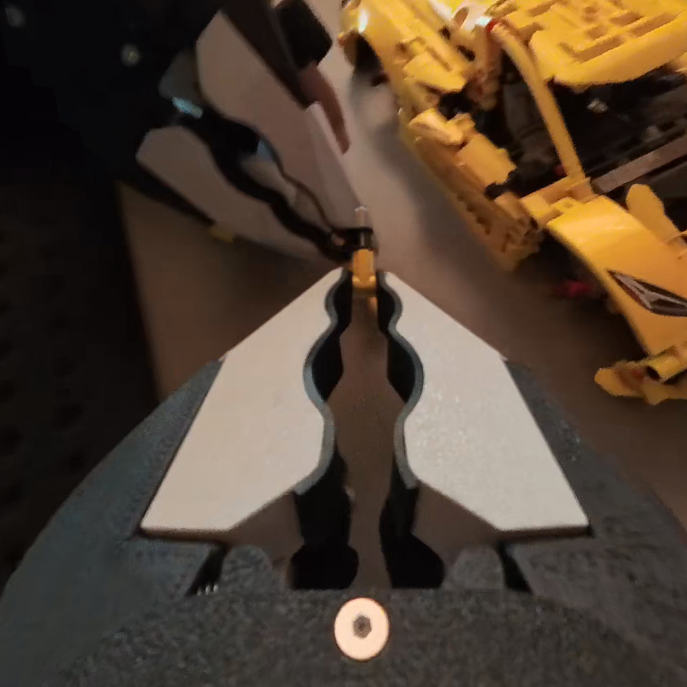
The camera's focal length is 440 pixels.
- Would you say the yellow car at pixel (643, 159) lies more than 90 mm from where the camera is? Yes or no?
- yes
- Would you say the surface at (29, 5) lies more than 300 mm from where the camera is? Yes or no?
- no
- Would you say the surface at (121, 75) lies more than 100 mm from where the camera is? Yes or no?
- yes
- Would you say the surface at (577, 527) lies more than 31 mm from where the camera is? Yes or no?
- yes
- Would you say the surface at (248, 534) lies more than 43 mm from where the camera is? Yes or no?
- yes
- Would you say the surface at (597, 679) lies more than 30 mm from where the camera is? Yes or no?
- yes
